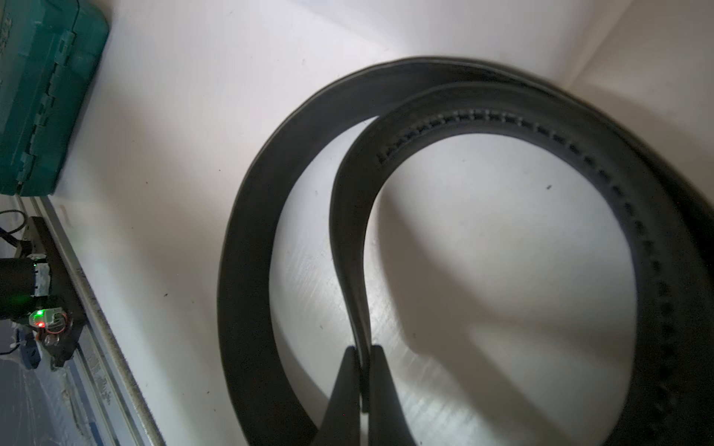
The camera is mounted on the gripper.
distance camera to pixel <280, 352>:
0.154 metres
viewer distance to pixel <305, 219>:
0.152 metres
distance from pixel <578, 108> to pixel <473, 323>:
0.088 metres
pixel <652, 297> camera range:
0.087 metres
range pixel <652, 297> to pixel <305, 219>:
0.152 metres
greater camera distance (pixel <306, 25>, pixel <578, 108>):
pixel <306, 25>
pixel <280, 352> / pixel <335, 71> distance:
0.163 metres
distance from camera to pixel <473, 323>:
0.112 metres
